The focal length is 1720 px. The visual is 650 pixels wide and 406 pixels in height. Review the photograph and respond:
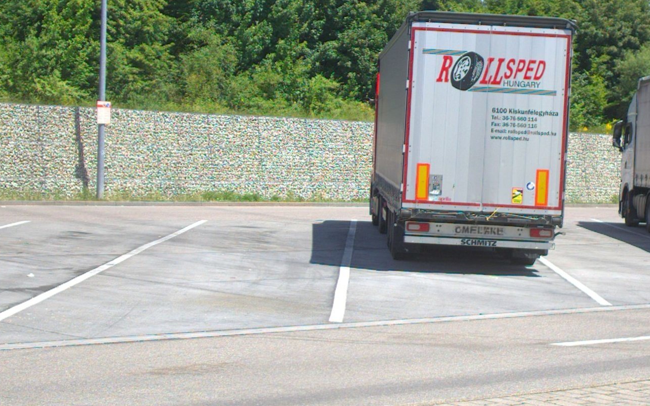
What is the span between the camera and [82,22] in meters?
51.2

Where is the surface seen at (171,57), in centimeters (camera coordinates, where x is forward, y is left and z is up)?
(5297, 469, 443)

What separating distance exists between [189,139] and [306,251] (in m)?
21.4

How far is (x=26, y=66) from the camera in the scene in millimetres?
50359

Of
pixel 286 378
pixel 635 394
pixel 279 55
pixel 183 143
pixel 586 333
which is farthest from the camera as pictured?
pixel 279 55

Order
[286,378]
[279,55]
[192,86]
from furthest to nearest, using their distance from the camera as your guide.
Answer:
[279,55] → [192,86] → [286,378]

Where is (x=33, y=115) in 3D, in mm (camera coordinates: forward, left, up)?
(47453, 7963, 2388)

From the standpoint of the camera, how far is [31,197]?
150 feet

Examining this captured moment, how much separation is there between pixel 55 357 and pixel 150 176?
35083mm

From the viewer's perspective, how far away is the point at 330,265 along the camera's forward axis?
27.4 metres

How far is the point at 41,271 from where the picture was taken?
24.0 m

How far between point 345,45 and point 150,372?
150ft

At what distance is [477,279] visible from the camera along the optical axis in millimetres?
25940

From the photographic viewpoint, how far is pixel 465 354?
15391 mm

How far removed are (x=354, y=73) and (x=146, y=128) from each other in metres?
11.8

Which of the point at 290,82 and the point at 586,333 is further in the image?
the point at 290,82

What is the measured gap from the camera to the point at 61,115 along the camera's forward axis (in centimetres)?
4803

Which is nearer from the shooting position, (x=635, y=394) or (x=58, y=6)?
(x=635, y=394)

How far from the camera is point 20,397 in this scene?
1194 cm

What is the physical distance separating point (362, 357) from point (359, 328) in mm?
3574

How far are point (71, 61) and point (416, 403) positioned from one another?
40.7 meters

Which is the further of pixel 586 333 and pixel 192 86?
pixel 192 86

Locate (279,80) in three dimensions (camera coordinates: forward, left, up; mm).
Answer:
(56326, 1462, 3989)
